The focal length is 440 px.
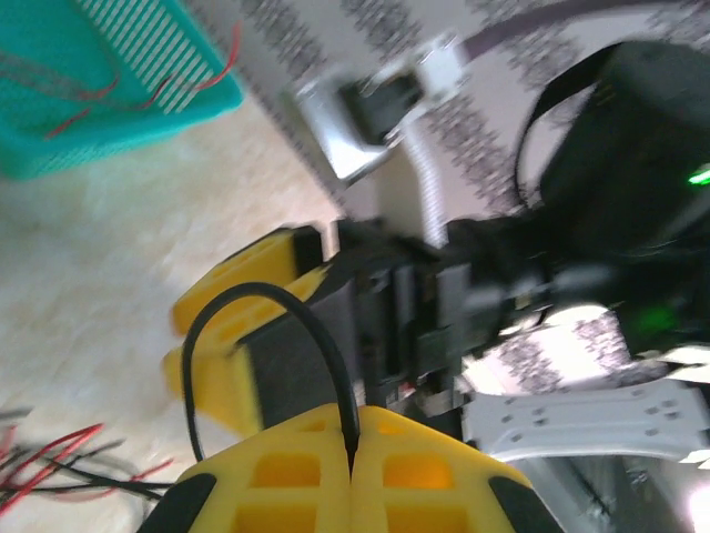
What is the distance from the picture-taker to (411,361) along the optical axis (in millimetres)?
149

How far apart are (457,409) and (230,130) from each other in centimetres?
46.1

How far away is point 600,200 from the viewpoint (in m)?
0.152

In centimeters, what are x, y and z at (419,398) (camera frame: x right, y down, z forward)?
(2.7, 4.7, 16.0)

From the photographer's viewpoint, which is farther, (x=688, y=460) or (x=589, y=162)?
(x=688, y=460)

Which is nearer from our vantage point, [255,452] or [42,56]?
[255,452]

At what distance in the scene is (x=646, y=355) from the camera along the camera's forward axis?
7.71 inches

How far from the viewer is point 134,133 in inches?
14.43

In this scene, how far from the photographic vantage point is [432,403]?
15.9 cm

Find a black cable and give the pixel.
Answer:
[239, 295]

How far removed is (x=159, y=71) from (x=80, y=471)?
16.56 inches

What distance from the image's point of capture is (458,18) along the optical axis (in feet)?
1.827

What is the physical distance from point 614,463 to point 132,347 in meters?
1.017

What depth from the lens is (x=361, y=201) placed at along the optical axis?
740 mm

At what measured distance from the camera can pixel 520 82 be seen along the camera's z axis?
557 millimetres

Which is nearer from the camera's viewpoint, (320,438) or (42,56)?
(320,438)

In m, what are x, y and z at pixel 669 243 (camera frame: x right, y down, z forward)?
(0.123, -0.010, 0.165)

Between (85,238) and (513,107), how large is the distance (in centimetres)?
52.8
